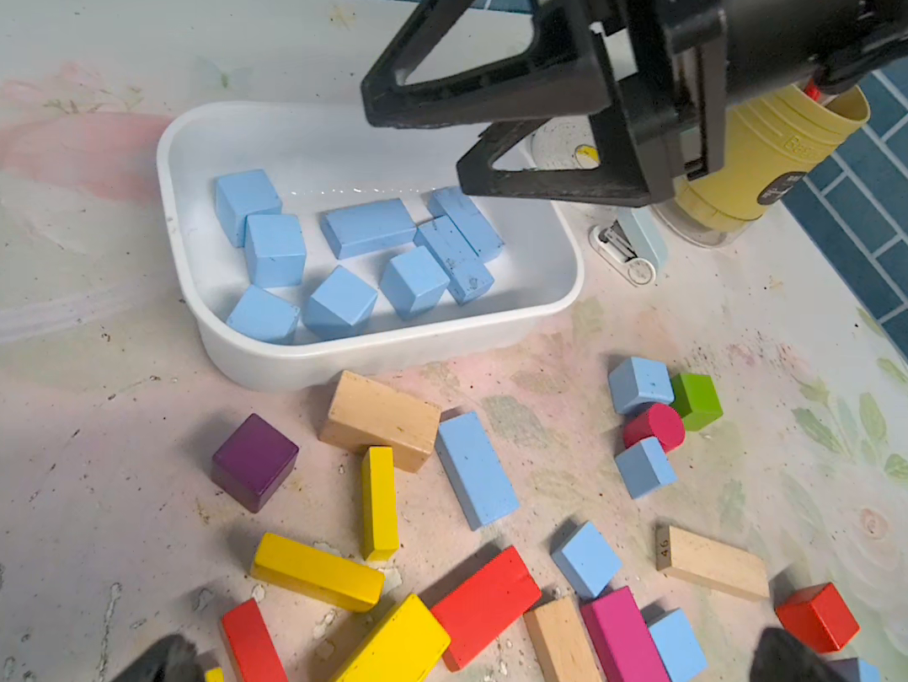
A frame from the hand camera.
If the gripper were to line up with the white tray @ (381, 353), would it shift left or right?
left

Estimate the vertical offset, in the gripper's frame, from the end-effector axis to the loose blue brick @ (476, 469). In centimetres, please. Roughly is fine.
down by 13

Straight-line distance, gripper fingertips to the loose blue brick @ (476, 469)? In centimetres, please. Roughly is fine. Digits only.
23

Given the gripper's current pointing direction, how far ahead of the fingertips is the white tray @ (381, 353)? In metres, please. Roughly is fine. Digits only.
0.21

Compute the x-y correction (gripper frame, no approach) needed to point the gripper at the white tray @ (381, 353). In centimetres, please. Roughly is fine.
left by 5, then down by 7

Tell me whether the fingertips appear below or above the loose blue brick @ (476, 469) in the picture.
below

